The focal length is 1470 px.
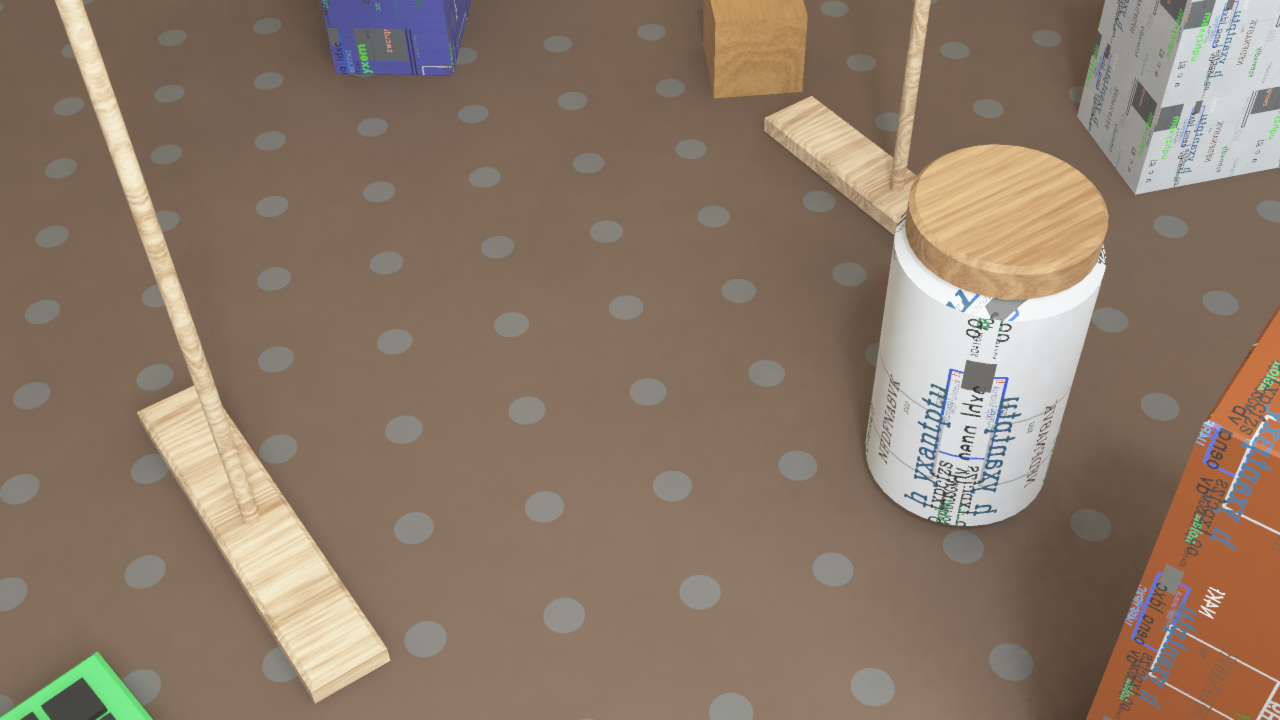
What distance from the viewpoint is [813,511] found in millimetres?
574

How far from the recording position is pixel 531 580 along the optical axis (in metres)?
0.56

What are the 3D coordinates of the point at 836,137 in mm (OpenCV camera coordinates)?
(95, -108, 713)

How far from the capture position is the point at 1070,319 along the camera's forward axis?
487 mm

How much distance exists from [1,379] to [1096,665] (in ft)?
1.51

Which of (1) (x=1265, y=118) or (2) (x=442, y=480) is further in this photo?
(1) (x=1265, y=118)

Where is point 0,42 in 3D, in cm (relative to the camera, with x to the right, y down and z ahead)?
(-35.0, -17.4, 80.4)

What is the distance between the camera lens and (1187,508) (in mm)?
359

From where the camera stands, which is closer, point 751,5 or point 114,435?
point 114,435

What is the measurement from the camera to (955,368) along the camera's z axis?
50.1 centimetres

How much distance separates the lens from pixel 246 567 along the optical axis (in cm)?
54.7

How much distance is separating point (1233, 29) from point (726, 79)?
240 millimetres

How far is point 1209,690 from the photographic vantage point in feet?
1.30

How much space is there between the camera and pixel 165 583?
0.56m

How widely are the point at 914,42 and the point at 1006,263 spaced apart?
187mm

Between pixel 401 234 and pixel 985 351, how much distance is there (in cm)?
30.7

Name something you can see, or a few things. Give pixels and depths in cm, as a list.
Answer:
- cube (754, 46): 73.5 cm

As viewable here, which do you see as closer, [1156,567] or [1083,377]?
[1156,567]
